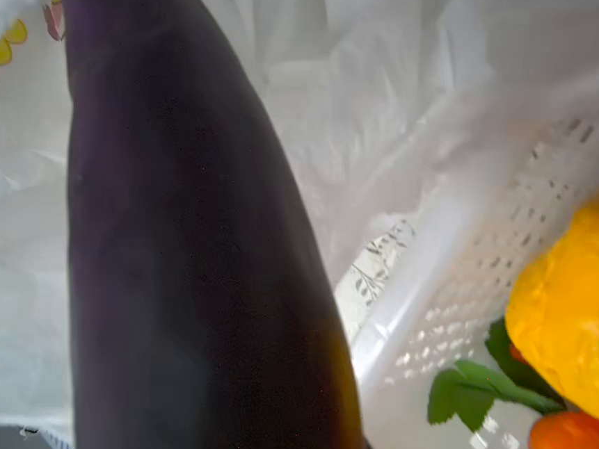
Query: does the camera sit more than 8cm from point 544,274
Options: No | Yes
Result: Yes
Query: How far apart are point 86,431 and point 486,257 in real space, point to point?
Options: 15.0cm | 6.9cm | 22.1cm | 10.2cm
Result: 15.0cm
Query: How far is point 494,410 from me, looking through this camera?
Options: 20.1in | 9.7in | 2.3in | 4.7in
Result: 9.7in
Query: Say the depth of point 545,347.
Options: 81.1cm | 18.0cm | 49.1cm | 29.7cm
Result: 18.0cm
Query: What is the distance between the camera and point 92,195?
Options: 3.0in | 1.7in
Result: 3.0in
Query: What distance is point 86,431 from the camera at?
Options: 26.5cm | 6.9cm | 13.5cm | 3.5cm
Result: 6.9cm
